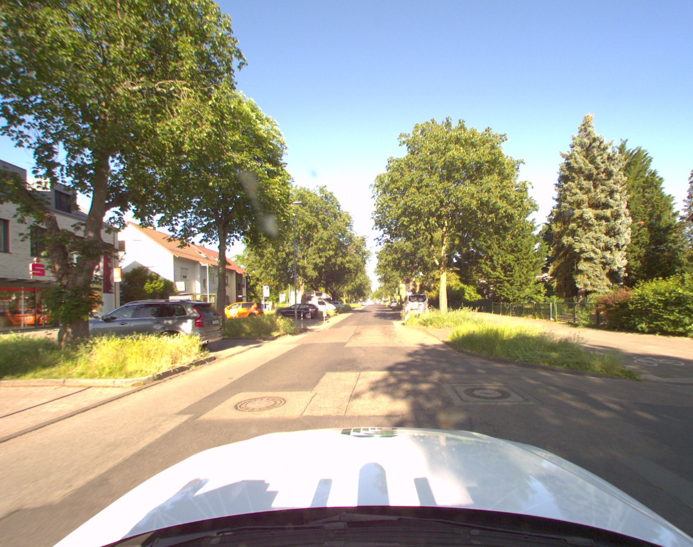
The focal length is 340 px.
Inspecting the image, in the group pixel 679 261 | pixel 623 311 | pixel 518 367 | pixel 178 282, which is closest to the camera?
pixel 518 367

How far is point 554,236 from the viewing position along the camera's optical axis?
30720 mm

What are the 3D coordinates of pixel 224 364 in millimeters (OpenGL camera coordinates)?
(-3194, -2378, -9024)

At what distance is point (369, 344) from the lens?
1196 centimetres

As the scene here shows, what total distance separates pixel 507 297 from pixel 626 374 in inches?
796

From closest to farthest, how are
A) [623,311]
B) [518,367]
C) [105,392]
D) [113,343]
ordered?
[105,392] → [518,367] → [113,343] → [623,311]

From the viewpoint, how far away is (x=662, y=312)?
10459 mm

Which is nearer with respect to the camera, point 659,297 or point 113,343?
point 113,343

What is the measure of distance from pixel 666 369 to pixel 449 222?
43.2 feet

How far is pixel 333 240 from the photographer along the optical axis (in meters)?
33.5

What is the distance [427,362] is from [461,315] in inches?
425

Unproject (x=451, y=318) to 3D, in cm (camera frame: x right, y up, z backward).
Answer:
(589, -249, -1867)

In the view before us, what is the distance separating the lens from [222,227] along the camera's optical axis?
17.7m

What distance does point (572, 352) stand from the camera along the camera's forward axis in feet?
24.9

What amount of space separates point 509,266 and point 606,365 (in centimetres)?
1960

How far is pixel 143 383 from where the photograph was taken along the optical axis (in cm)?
708

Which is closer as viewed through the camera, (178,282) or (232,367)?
(232,367)

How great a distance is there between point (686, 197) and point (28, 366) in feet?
132

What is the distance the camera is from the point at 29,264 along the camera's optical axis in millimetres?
21325

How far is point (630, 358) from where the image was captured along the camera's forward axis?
7.47 meters

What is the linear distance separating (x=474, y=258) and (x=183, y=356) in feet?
77.8

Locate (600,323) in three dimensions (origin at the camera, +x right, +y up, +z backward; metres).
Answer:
(10.74, -2.08, -13.79)
